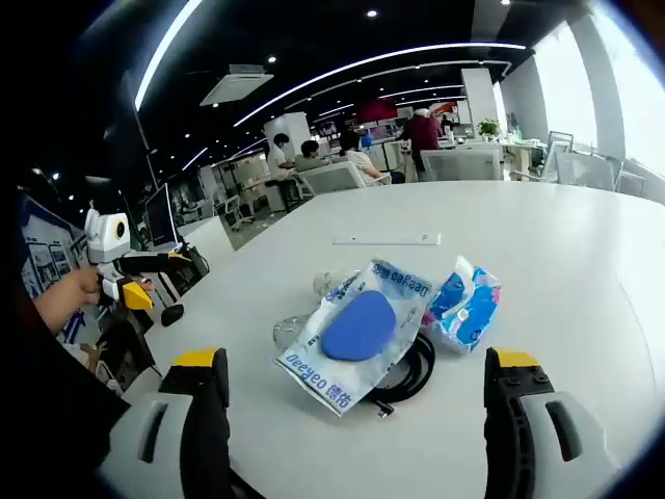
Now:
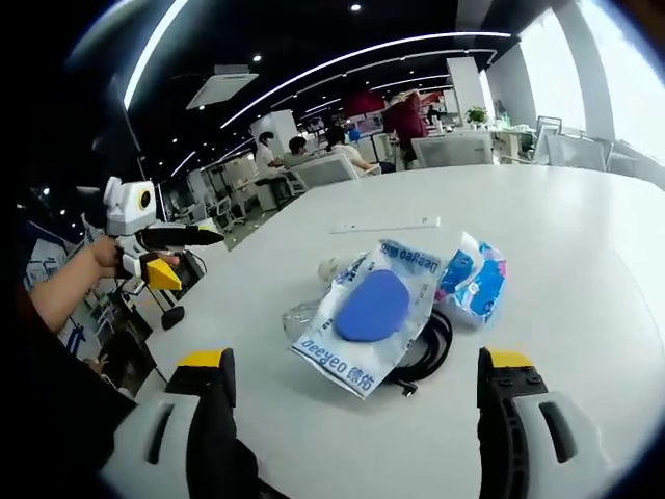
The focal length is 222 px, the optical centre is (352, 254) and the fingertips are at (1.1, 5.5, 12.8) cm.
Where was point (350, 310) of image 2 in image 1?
[337, 328]
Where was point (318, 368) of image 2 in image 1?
[300, 382]
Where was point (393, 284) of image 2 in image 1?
[381, 305]
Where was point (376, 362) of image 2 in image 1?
[356, 381]
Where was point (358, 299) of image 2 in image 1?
[346, 318]
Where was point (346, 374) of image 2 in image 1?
[325, 391]
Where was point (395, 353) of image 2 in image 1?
[375, 375]
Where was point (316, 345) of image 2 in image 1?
[300, 360]
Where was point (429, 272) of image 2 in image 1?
[419, 296]
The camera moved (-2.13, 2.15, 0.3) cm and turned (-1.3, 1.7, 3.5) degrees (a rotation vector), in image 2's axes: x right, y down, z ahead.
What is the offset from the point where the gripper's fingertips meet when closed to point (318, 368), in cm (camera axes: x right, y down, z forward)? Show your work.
In image 1: (300, 382)
Lens distortion: too large to triangulate
Estimated depth ~ 22.1 cm
Right of the camera ~ -3.8 cm
Down from the camera ~ 12.7 cm
Offset = (right, down, depth) - fingertips = (-3.8, 12.7, 22.1) - (1.1, 5.5, 12.8) = (-4.9, 7.2, 9.3) cm
Would the fingertips close on that exact spot? no
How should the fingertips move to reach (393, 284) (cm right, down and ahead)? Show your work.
In image 1: (381, 305)
Lens distortion: small
Corrected for the turn = (381, 305) rotated by (1.3, -1.7, -3.5) degrees = (377, 298)
Disparity in x = 377 - 393 = -16 px
Pixels from centre = 377 - 352 = 25 px
Depth = (focal length * move right - pixels from centre * move ahead) / disparity = (222 * (-2.13) - 25 * 0.3) / (-16) = (-472.86 - 7.5) / (-16) = -480.36 / (-16) = 30.0 cm
Right of the camera = (x - centre x) * depth / focal length = (393 - 352) * 30.0 / 222 = 5.5 cm
Down from the camera = (y - centre y) * depth / focal length = (284 - 254) * 30.0 / 222 = 4.1 cm
Offset = (right, down, depth) - fingertips = (5.5, 4.1, 30.0) - (1.1, 5.5, 12.8) = (4.4, -1.4, 17.2) cm
Would the fingertips close on that exact spot? no
